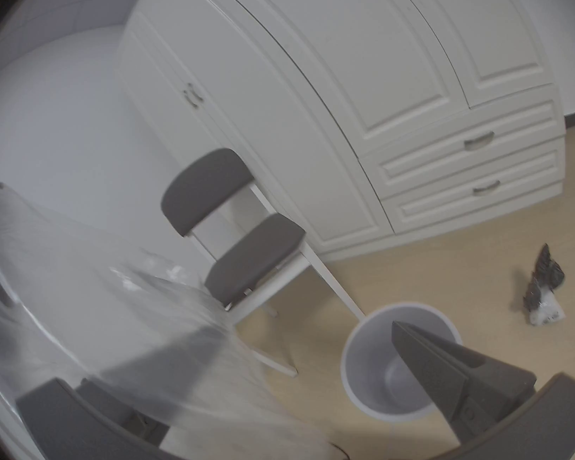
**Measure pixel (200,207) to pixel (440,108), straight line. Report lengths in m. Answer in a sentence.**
The distance separating pixel (200,207) and pixel (440,108) is roughly 0.89 metres.

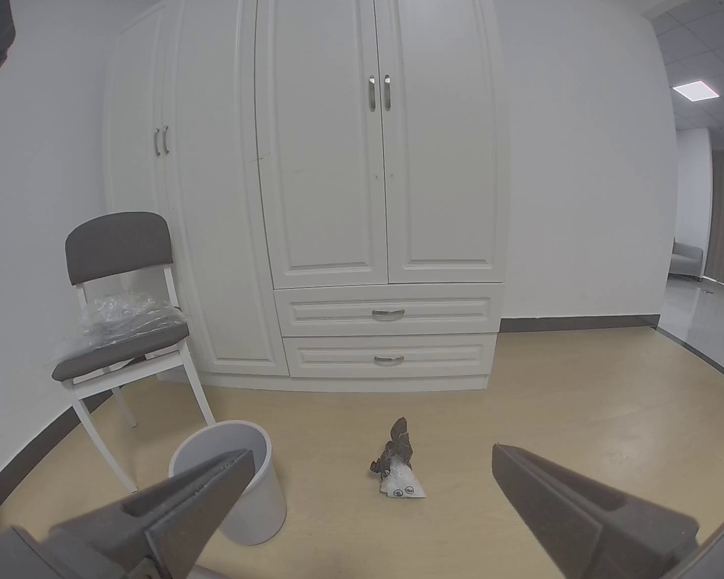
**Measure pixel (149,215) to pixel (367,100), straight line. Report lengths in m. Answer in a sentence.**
The distance separating pixel (149,215) and pixel (367,100) is roughly 0.82 metres.

